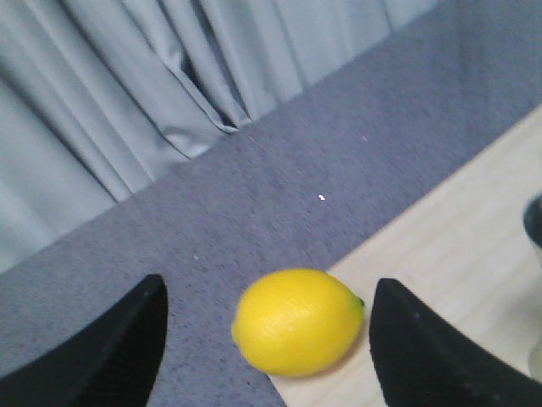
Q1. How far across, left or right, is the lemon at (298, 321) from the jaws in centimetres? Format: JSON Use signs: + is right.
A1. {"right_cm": 1.9}

